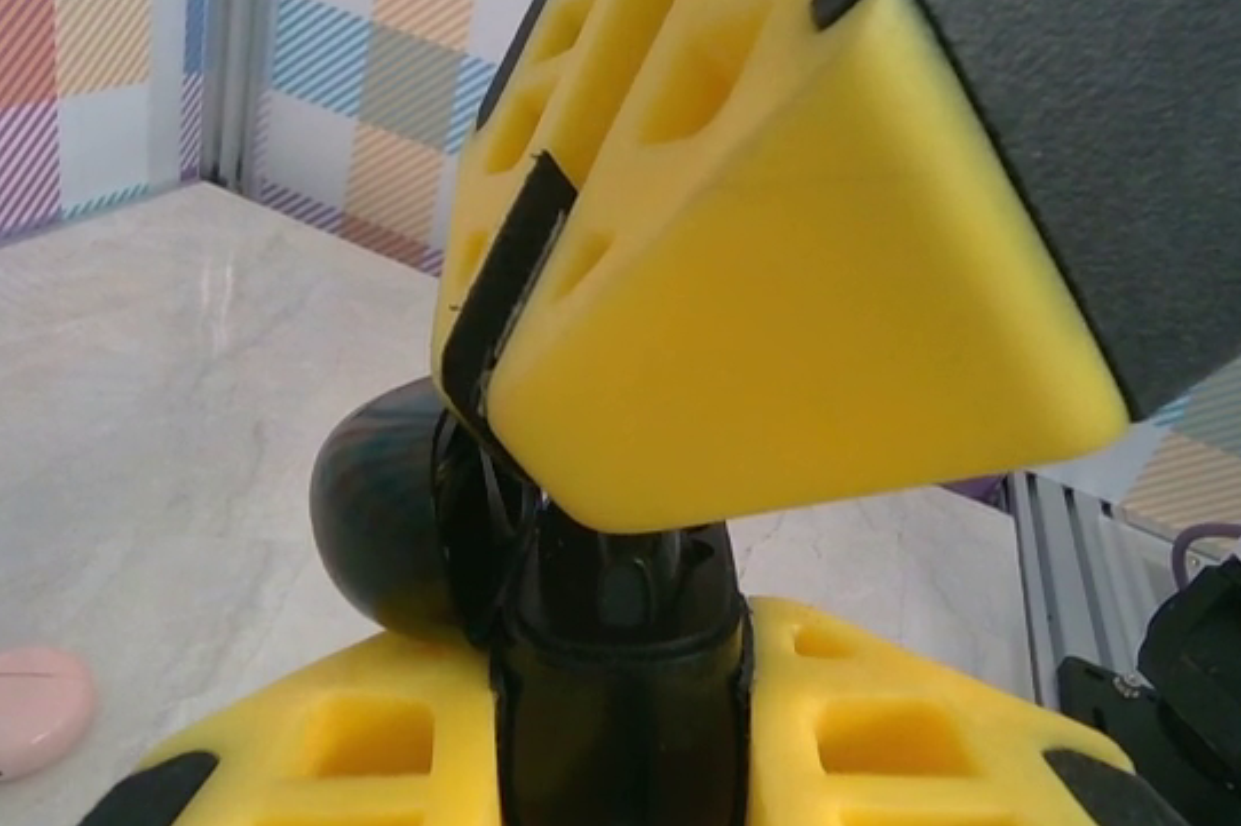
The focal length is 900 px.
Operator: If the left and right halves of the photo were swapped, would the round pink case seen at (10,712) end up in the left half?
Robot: no
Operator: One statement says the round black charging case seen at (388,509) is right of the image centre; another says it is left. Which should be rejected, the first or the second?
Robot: the first
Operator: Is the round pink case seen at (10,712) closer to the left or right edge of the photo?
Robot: left
